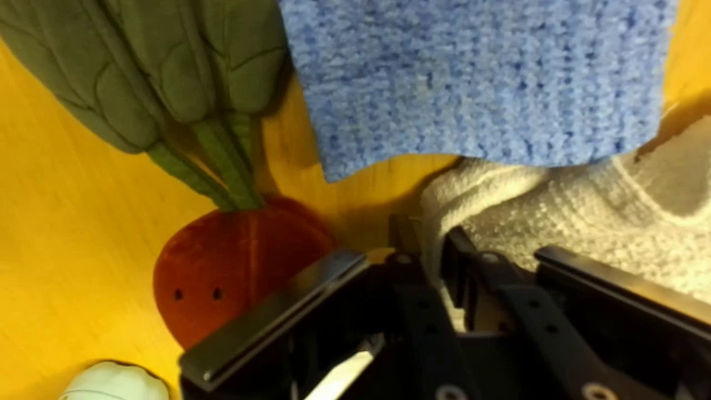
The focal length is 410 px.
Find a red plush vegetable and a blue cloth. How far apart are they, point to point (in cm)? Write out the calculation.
Red plush vegetable: pixel (233, 272), depth ≈ 14.8 cm
Blue cloth: pixel (484, 83), depth ≈ 12.8 cm
Difference in the image plane ≈ 10.6 cm
Depth difference = 14.8 − 12.8 = 2.0 cm
Straight-line distance = √(difference in the image plane² + depth difference²) = √(10.6² + 2.0²) = 10.8 cm
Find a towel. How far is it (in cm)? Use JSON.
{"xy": [566, 222], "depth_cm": 13.9}
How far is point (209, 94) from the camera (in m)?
0.122
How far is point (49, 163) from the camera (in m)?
0.182
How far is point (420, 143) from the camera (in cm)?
13.9
